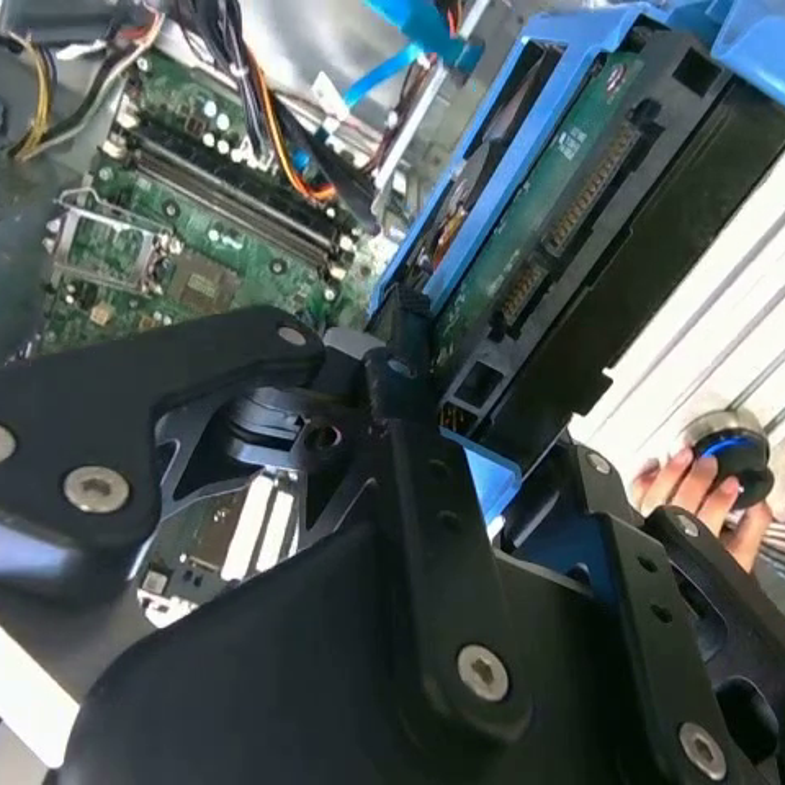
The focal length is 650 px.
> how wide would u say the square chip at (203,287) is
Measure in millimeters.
40mm.
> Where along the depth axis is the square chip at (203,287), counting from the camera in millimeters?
441mm.
